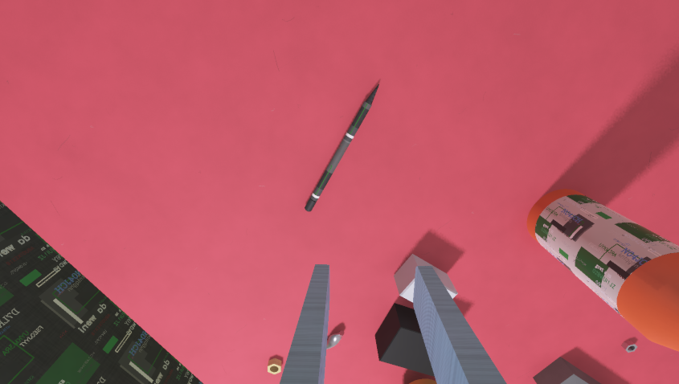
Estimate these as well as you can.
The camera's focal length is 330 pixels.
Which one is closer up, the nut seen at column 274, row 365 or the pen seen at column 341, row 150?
That would be the pen.
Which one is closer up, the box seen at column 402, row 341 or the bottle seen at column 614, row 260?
That would be the bottle.
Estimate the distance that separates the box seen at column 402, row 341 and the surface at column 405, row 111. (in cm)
It's about 24.0 cm.
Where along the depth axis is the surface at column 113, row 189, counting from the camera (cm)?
I'd say 31.7 cm.
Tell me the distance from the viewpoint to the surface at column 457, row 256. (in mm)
I'd estimate 360 mm.
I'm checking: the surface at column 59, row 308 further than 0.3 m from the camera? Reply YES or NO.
YES
